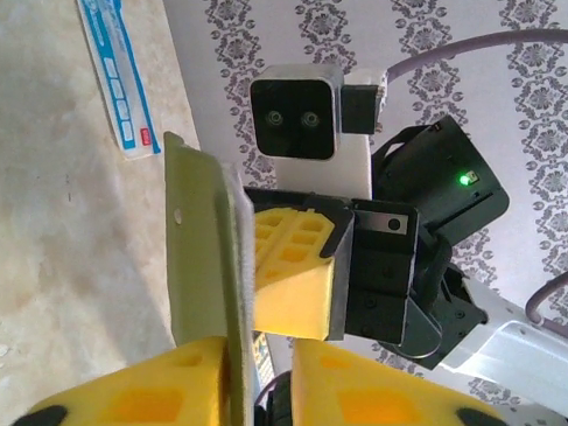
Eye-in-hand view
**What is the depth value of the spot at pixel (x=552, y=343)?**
about 13.7 in

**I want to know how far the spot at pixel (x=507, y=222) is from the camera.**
about 26.9 in

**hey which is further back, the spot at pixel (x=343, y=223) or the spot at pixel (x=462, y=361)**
the spot at pixel (x=462, y=361)

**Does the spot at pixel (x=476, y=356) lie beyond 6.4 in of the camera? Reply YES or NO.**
YES

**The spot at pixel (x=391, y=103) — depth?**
about 26.5 in

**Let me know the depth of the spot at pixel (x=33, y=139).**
about 11.9 in

